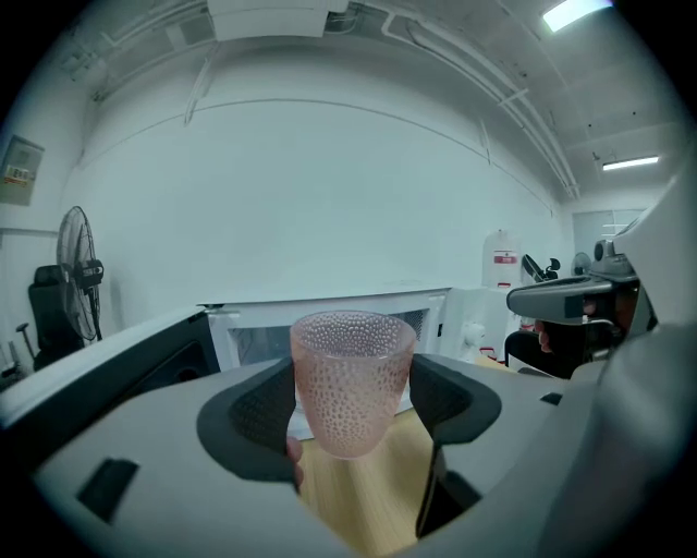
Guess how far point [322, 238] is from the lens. about 87.3 cm
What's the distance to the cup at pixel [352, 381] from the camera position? about 6.0 cm
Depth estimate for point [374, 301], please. about 20.1 cm
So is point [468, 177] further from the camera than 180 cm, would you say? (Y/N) N
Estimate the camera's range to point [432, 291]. about 23.4 cm
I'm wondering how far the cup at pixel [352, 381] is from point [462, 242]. about 141.9 cm
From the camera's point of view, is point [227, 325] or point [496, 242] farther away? point [496, 242]
